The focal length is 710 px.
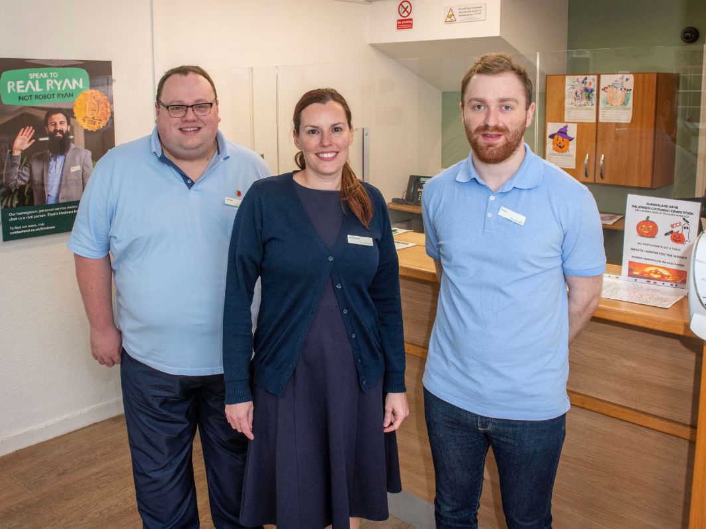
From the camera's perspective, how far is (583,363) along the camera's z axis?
84.4 inches

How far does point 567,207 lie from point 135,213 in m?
1.17

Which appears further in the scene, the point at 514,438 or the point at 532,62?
the point at 532,62

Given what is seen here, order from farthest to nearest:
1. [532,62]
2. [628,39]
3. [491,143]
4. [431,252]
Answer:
[628,39] > [532,62] > [431,252] > [491,143]

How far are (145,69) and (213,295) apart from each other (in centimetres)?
196

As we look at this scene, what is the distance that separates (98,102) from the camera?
3.37 metres

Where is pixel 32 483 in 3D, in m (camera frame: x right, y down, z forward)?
(-1.37, 0.94, 3.06)

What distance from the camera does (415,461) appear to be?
2.64 meters

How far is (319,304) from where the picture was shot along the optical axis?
1.76m

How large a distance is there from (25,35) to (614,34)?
3.75m

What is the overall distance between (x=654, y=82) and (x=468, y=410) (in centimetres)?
190

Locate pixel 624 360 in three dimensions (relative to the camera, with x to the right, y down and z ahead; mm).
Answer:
(784, 278, 2052)

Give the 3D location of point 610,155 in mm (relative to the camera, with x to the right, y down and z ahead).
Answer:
(1159, -490, 3203)

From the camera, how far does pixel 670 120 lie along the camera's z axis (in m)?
2.94

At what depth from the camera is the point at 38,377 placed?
3.38m

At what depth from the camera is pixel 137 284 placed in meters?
2.05

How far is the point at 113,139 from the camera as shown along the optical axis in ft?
11.3

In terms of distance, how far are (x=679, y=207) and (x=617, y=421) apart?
0.65 meters

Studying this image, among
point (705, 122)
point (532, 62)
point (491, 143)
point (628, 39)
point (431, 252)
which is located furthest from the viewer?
point (628, 39)

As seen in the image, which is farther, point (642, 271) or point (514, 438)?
point (642, 271)

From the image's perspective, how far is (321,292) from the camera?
1.75 meters

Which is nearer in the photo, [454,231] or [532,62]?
[454,231]

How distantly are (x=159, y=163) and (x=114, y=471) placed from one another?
1689 millimetres
